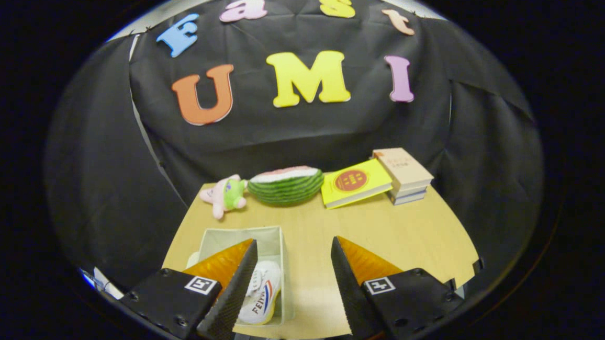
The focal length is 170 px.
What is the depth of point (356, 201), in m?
0.654
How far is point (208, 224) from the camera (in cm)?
58.2
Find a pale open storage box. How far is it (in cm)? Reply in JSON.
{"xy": [269, 235], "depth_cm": 36.7}
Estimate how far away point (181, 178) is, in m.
0.829
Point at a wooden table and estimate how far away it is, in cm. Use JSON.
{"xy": [400, 235], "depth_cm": 45.9}
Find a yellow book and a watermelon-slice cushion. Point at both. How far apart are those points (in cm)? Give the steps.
Yellow book: at (356, 182), depth ~ 63.4 cm
Watermelon-slice cushion: at (286, 184), depth ~ 58.3 cm
Gap in the image plane ~ 27.0 cm
Depth gap = 63.4 - 58.3 = 5.1 cm
Total distance = sqrt(gap in the image plane**2 + depth gap**2) = sqrt(27.0**2 + 5.1**2) = 27.5 cm
